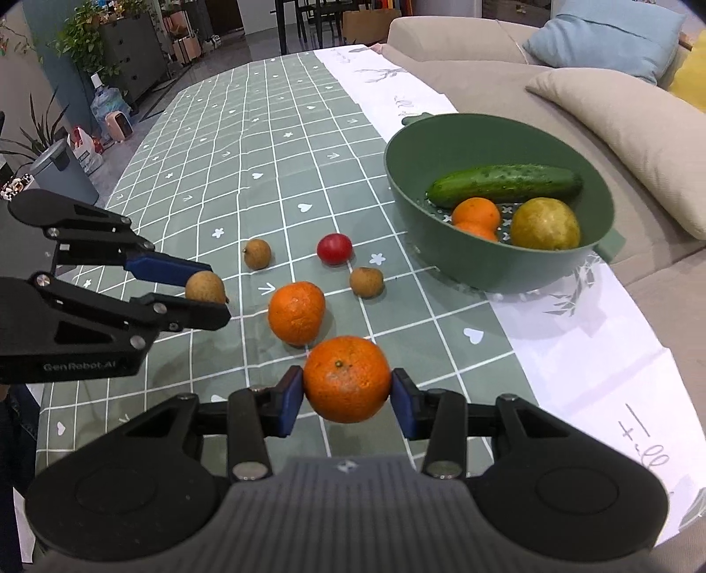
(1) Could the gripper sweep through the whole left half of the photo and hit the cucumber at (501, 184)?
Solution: no
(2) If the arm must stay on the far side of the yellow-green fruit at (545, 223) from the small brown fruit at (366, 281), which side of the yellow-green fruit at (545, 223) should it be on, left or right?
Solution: right
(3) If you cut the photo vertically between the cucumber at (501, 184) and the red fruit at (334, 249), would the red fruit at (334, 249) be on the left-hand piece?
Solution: yes
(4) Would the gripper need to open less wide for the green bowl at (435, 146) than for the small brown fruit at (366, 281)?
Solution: no
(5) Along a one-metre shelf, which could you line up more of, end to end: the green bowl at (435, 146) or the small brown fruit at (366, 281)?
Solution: the small brown fruit
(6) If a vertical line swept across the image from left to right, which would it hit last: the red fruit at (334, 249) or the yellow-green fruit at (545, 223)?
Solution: the yellow-green fruit
